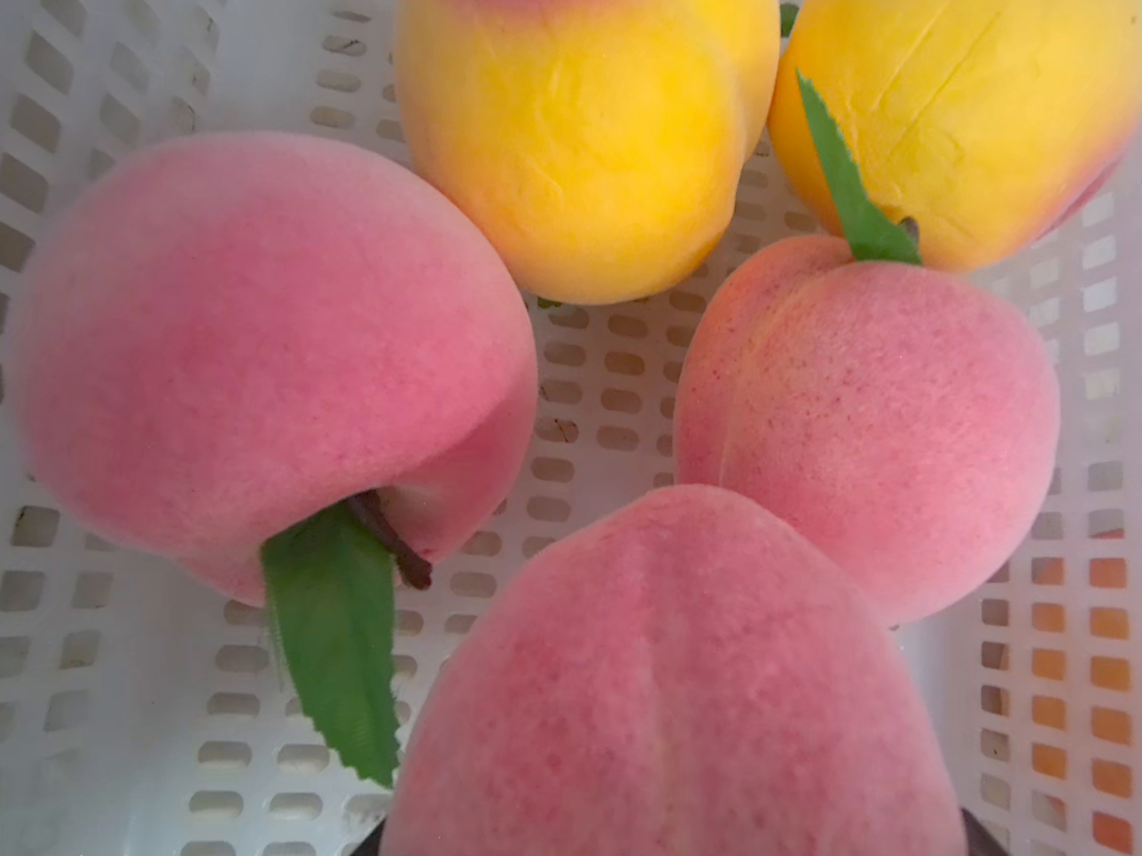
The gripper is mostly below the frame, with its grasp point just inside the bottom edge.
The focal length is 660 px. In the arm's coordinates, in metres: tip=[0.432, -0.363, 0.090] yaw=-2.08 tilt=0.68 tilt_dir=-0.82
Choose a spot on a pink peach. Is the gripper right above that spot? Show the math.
Pink peach: pixel (672, 808)
Spot straight below the gripper: (667, 852)
Gap right in the picture ≈ -0.007 m
Gap up in the picture ≈ 0.015 m
Picture right, in the arm's axes = (cos(yaw), sin(yaw)) = (cos(-2.08), sin(-2.08)) = (-0.487, -0.873)
Picture up, in the arm's axes = (-sin(yaw), cos(yaw)) = (0.873, -0.487)
Move = gap right · picture right + gap up · picture up = -0.007 · (-0.487, -0.873) + 0.015 · (0.873, -0.487) = (0.017, -0.001) m
New position = tip + move = (0.432, -0.363) + (0.017, -0.001) = (0.449, -0.364) m
Length of the move = √(0.017² + (-0.001)²) = 0.017 m
Lined up (within 0.02 m)? 0.017 < 0.02, so yes
